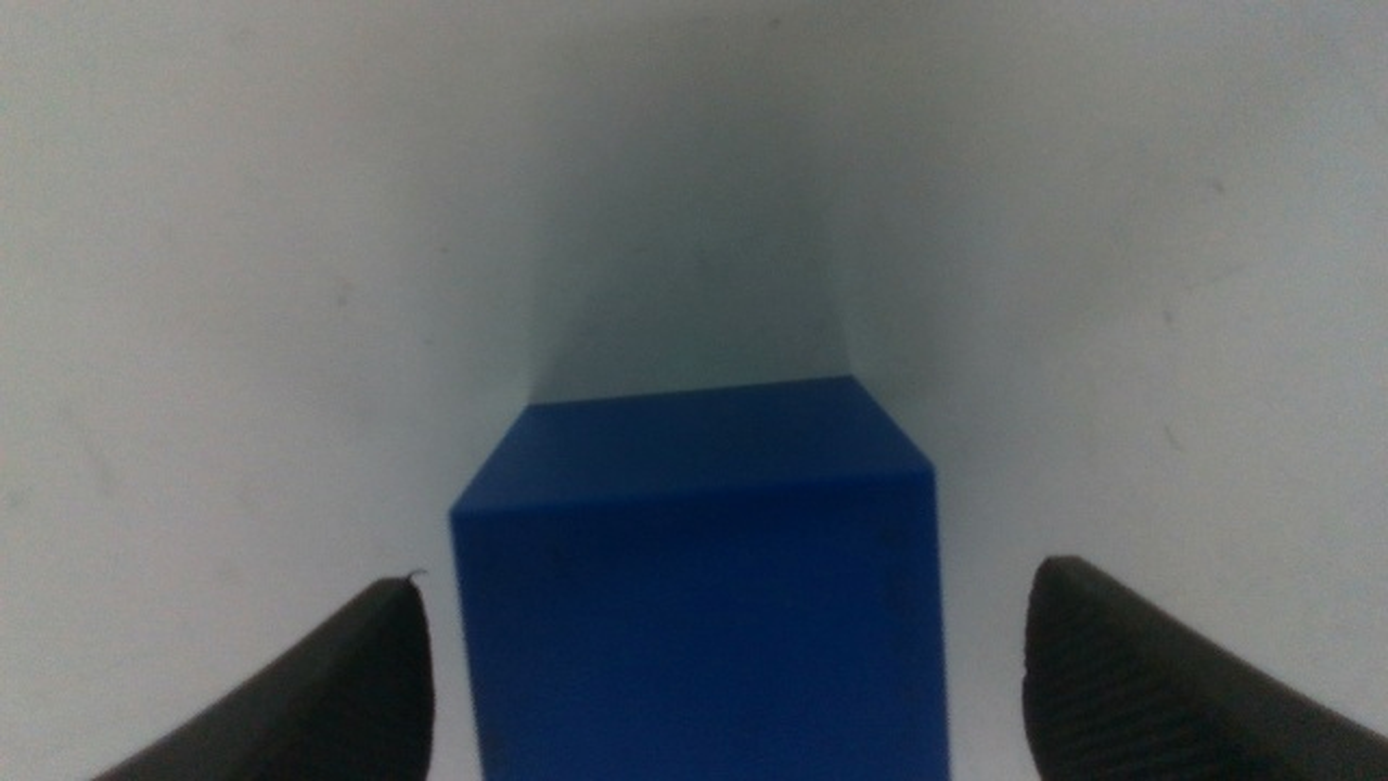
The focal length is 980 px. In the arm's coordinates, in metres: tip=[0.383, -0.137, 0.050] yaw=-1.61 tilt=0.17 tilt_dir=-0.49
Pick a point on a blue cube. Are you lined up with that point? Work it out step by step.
Blue cube: at (699, 586)
Going straight down, the gripper lands at: (725, 646)
Gap right in the picture ≈ -0.004 m
Gap up in the picture ≈ 0.013 m
Picture right, in the arm's axes = (cos(yaw), sin(yaw)) = (cos(-1.61), sin(-1.61)) = (-0.039, -0.999)
Picture up, in the arm's axes = (-sin(yaw), cos(yaw)) = (0.999, -0.039)
Move = gap right · picture right + gap up · picture up = -0.004 · (-0.039, -0.999) + 0.013 · (0.999, -0.039) = (0.013, 0.003) m
Target = tip + move = (0.383, -0.137) + (0.013, 0.003) = (0.396, -0.134) m
Length of the move = √(0.013² + 0.003²) = 0.013 m
Lined up (within 0.02 m)? 0.013 < 0.02, so yes
